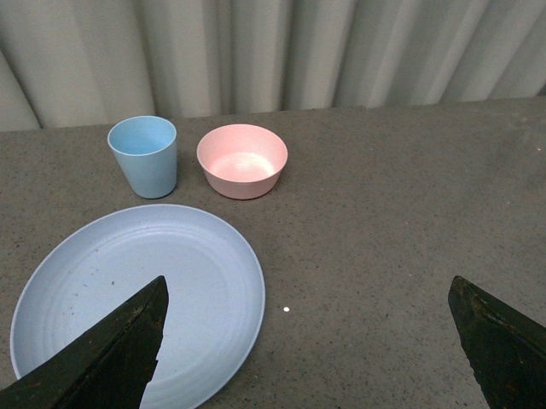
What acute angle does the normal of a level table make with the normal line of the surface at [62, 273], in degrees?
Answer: 49
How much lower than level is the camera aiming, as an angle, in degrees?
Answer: 46
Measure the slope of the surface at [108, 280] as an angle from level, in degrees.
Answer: 3
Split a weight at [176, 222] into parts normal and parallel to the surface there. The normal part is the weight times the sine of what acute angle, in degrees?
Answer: 46
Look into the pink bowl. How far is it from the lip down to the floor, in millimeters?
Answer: 44
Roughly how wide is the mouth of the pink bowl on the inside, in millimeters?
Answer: 117
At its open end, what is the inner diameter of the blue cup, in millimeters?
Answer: 74
